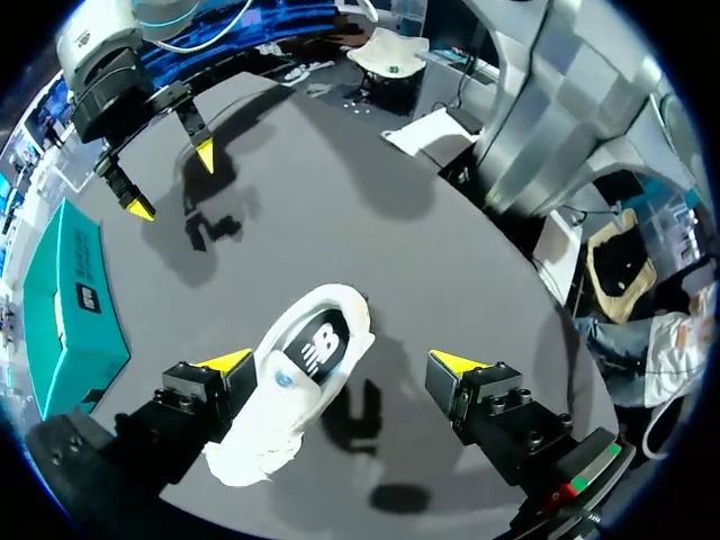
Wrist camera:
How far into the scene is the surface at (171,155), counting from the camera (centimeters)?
39.0 cm
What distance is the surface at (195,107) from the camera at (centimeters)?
15.7 cm
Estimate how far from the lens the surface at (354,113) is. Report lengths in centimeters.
157.2 cm
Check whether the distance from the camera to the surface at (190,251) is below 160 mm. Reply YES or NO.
NO
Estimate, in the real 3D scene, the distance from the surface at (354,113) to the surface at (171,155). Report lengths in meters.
1.581 m
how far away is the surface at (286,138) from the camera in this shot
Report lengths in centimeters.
40.2 cm
